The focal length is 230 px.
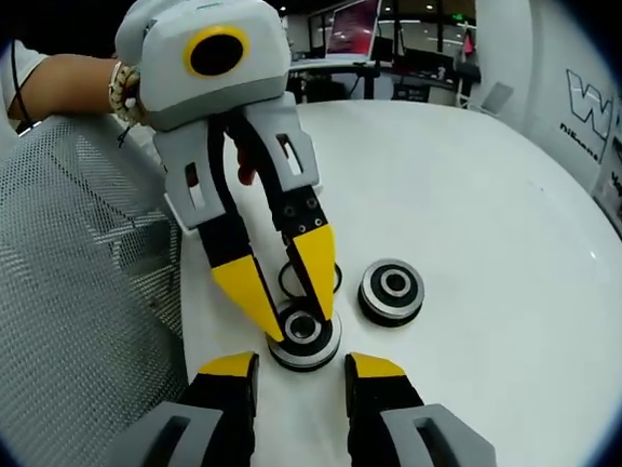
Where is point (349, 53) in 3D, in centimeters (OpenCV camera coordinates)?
(12.7, -56.9, 54.9)

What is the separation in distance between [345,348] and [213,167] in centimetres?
12.7

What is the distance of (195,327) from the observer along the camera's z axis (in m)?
0.131

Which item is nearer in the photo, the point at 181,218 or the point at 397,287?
the point at 181,218

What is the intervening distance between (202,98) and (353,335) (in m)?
0.153

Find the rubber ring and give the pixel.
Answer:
[339, 281]

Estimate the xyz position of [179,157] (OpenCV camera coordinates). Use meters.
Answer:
(-0.066, -0.040, 0.098)

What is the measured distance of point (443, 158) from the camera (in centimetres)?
30.5

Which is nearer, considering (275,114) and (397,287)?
(275,114)

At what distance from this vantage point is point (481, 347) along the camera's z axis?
112 mm

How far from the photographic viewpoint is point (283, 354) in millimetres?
108

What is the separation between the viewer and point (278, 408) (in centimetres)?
9.8

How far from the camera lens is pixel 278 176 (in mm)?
115

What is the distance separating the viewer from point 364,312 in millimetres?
135

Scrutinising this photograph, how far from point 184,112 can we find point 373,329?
0.526 feet

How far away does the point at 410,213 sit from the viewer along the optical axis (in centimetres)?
20.9

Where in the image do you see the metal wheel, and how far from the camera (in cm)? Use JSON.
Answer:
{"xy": [305, 335], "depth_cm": 11.5}

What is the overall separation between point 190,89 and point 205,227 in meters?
0.067

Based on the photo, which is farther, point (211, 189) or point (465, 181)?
point (465, 181)
